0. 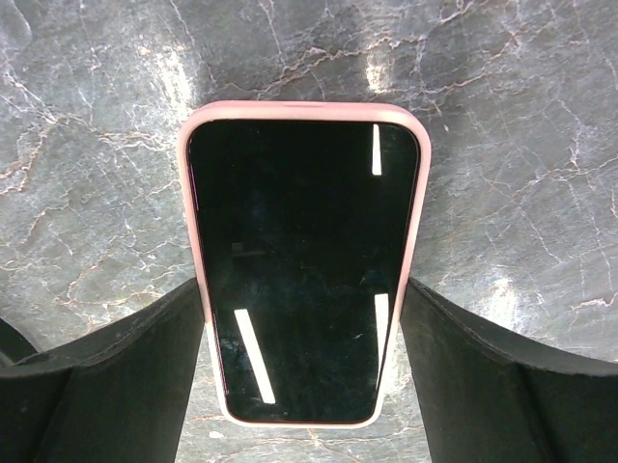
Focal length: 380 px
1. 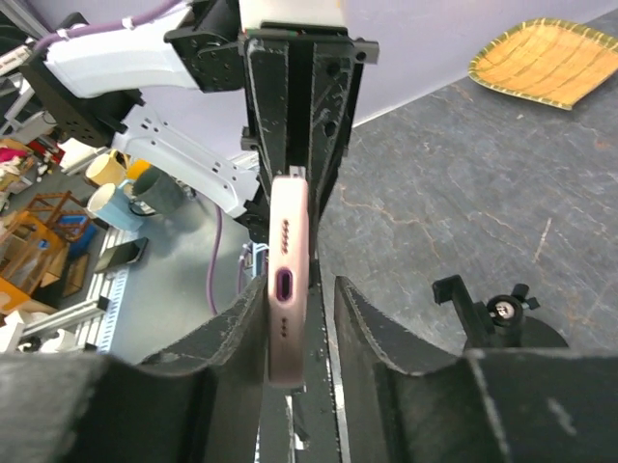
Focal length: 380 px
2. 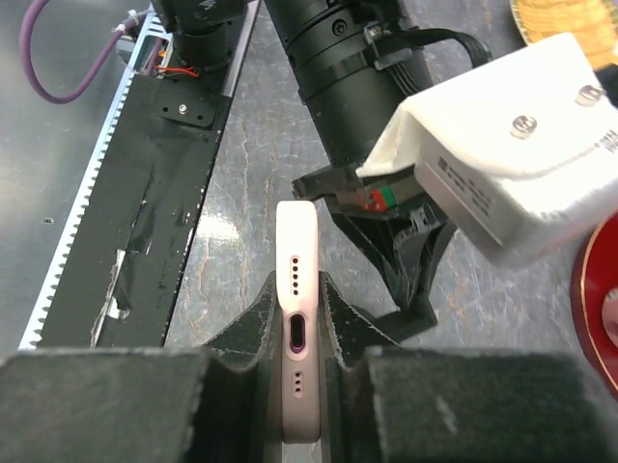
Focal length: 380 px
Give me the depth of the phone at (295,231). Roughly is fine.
0.10 m
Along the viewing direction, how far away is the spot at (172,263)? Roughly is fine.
0.40 m
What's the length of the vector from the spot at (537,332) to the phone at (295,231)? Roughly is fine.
0.44 m
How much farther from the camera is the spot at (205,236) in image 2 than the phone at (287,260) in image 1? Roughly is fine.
0.29 m
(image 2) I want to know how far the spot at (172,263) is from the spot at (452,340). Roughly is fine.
0.32 m
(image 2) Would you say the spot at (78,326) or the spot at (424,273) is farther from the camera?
The spot at (78,326)
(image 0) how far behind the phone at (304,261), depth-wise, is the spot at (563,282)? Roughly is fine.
0.02 m
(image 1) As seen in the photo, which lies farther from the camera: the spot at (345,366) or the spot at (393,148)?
The spot at (393,148)
